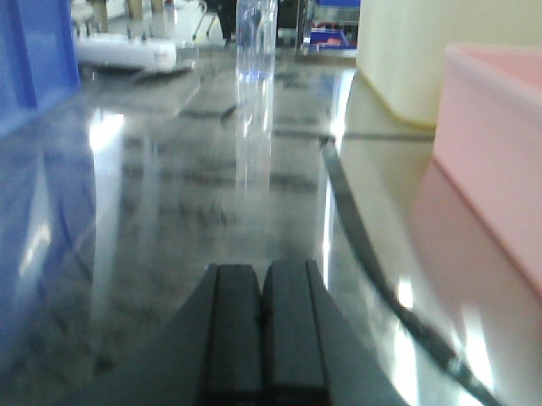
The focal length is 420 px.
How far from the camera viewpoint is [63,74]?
523 millimetres

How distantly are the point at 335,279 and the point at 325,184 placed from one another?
12.2 cm

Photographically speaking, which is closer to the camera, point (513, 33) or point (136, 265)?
point (136, 265)

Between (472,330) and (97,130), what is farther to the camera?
(97,130)

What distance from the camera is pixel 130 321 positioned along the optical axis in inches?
8.18

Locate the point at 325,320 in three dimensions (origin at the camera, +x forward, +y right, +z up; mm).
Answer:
(84, 13, -27)

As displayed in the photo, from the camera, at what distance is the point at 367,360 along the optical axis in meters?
0.07

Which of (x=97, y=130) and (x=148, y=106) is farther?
(x=148, y=106)

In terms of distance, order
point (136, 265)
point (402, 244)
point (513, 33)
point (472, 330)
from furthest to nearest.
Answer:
point (513, 33), point (402, 244), point (136, 265), point (472, 330)

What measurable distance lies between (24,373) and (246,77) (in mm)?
553

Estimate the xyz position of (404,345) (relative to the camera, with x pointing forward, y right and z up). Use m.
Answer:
(0.201, 0.068, -0.076)

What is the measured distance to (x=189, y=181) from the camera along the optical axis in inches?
13.65

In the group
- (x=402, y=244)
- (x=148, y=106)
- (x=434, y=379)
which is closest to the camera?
(x=434, y=379)

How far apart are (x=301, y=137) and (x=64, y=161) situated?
0.23 m

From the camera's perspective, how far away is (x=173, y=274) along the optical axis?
0.787 feet

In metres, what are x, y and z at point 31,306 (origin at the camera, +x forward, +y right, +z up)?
(0.215, -0.117, -0.062)

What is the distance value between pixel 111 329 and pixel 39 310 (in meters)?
0.04

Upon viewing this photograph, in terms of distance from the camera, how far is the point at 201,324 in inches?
3.22

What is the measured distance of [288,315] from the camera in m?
0.09

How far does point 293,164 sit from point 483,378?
23.6 cm

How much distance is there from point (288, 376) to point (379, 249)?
21.3 centimetres

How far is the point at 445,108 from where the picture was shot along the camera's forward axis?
0.38 metres

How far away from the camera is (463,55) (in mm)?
342
